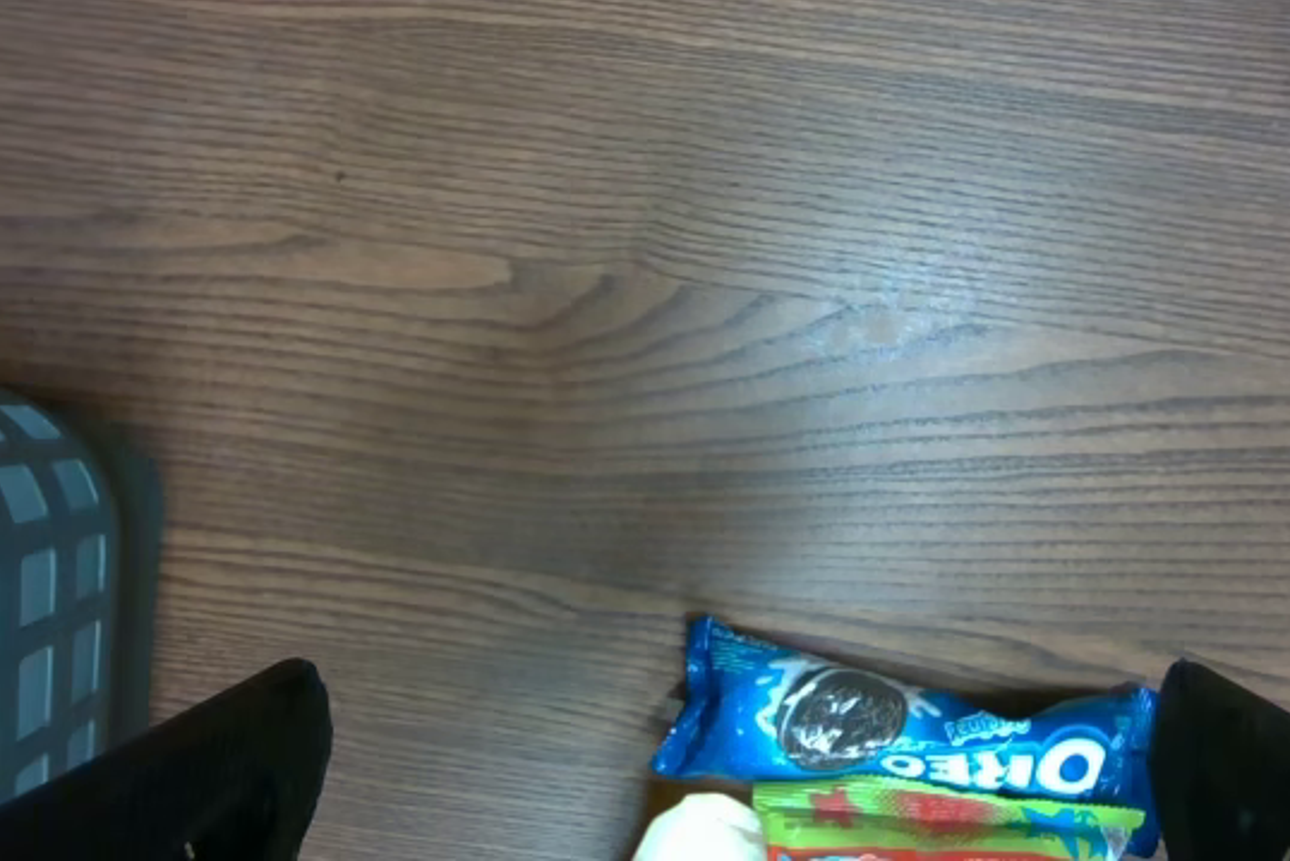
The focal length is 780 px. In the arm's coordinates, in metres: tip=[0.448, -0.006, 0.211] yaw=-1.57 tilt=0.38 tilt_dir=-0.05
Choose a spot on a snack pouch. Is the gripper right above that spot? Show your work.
Snack pouch: pixel (790, 718)
Spot straight below the gripper: (716, 475)
Error right in the image ~ 0.027 m
Error up in the image ~ -0.083 m
Image right, in the arm's axes = (cos(yaw), sin(yaw)) = (cos(-1.57), sin(-1.57)) = (0.001, -1.000)
Image up, in the arm's axes = (-sin(yaw), cos(yaw)) = (1.000, 0.001)
Move = error right * image right + error up * image up = 0.027 * (0.001, -1.000) + (-0.083) * (1.000, 0.001) = (-0.083, -0.027) m
New position = tip + move = (0.448, -0.006) + (-0.083, -0.027) = (0.365, -0.033) m
Length of the move = sqrt((-0.083)**2 + (-0.027)**2) = 0.087 m
Lined up (within 0.02 m)? 0.087 >= 0.02, so no
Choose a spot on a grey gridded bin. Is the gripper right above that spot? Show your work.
Grey gridded bin: pixel (39, 526)
Spot straight below the gripper: (716, 475)
Error right in the image ~ -0.207 m
Error up in the image ~ -0.007 m
Image right, in the arm's axes = (cos(yaw), sin(yaw)) = (cos(-1.57), sin(-1.57)) = (0.001, -1.000)
Image up, in the arm's axes = (-sin(yaw), cos(yaw)) = (1.000, 0.001)
Move = error right * image right + error up * image up = -0.207 * (0.001, -1.000) + (-0.007) * (1.000, 0.001) = (-0.007, 0.207) m
New position = tip + move = (0.448, -0.006) + (-0.007, 0.207) = (0.441, 0.201) m
Length of the move = sqrt((-0.007)**2 + 0.207**2) = 0.207 m
Lined up (within 0.02 m)? 0.207 >= 0.02, so no
